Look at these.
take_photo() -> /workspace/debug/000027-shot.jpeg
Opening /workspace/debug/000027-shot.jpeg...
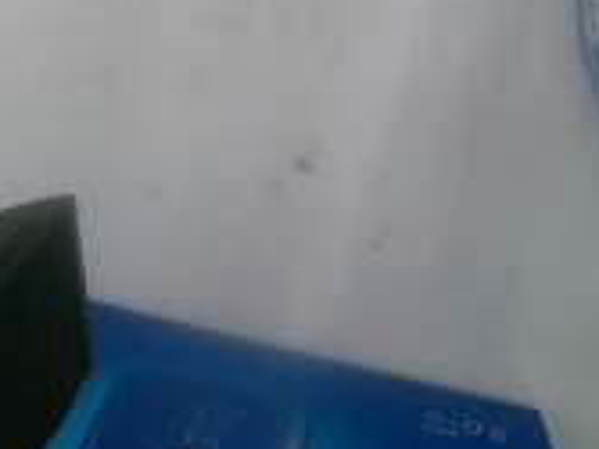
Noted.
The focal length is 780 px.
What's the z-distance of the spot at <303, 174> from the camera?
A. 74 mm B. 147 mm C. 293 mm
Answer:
C
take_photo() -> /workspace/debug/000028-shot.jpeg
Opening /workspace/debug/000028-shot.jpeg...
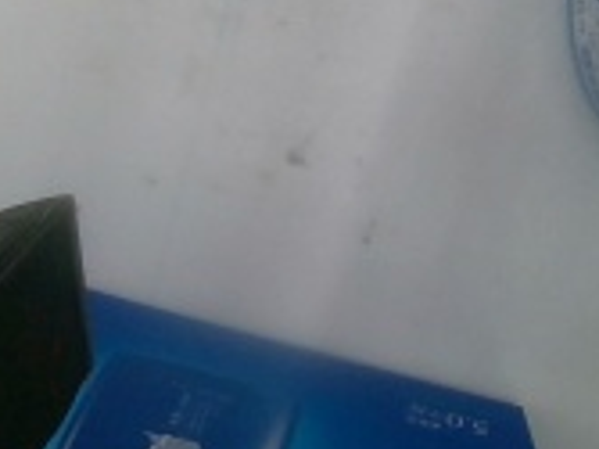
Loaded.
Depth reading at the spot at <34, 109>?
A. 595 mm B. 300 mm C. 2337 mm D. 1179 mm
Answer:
B
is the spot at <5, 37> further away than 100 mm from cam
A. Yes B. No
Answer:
A
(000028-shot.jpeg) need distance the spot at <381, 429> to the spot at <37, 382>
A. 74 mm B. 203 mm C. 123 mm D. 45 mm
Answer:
B
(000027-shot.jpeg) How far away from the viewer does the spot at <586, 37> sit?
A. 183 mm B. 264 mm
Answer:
B
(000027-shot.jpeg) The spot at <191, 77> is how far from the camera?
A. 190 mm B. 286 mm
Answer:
B
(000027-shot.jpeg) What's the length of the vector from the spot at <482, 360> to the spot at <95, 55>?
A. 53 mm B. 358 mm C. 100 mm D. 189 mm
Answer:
D
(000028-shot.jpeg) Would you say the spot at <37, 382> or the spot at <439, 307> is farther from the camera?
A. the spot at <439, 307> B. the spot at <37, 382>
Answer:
A
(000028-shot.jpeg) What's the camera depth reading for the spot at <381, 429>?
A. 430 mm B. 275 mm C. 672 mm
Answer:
B
